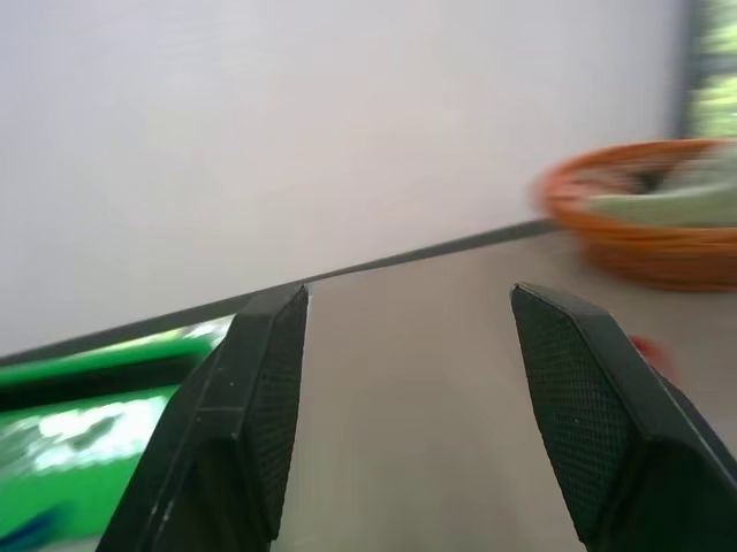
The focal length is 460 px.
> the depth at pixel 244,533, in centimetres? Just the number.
6.5
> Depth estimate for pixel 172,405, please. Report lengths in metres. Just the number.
0.062
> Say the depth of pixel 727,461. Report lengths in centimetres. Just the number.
5.6
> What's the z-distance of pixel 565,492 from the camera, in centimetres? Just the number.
7.5
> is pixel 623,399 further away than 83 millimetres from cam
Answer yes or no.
No
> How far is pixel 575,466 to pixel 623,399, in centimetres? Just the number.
1.8
